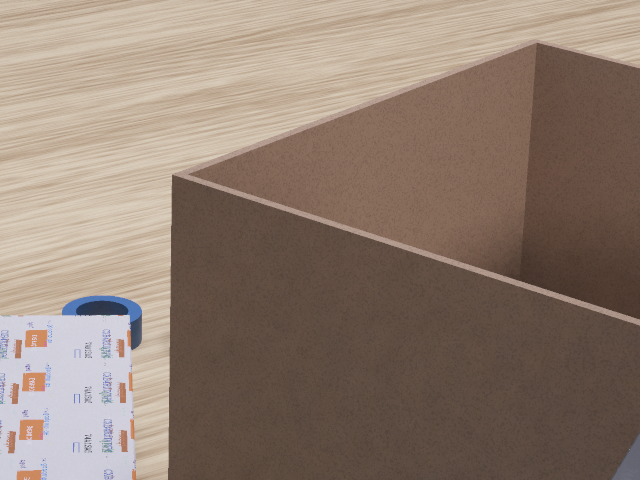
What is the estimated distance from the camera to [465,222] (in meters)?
1.266

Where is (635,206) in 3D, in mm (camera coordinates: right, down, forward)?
(172, -18, 1265)

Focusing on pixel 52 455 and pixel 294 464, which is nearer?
pixel 294 464

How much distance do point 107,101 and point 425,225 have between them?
25.91 inches

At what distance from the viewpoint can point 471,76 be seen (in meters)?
1.232

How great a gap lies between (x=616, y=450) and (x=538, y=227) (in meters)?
0.376

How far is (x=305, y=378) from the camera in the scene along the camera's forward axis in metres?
1.045

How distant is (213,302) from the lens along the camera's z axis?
42.05 inches

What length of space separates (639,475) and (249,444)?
0.312 m

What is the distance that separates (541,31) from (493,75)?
2.728ft

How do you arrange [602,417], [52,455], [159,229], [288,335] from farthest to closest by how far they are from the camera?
[159,229] → [52,455] → [288,335] → [602,417]

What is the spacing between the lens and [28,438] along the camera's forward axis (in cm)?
115.5

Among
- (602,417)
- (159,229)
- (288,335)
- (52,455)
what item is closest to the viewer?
(602,417)

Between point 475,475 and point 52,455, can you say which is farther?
point 52,455

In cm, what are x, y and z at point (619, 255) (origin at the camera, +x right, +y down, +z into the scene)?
(16.5, 0.9, 128.1)

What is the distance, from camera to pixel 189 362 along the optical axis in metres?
1.089

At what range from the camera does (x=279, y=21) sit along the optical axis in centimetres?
206.9

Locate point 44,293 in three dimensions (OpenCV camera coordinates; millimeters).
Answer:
(-176, 34, 1484)

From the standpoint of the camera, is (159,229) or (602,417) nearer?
(602,417)

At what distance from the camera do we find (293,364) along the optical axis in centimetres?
104.7

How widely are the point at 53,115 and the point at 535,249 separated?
1.974 feet

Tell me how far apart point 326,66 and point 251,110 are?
136mm

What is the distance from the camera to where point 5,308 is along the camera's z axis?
145.9 centimetres
